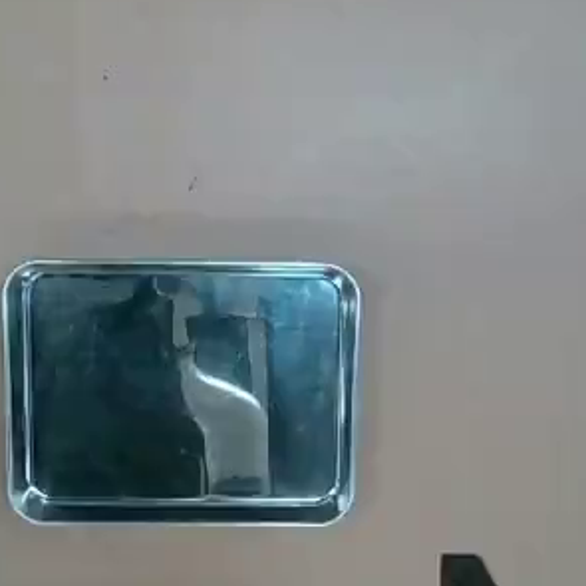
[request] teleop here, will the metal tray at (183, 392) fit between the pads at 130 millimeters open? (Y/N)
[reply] N
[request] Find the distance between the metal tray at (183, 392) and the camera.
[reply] About 23.2 inches
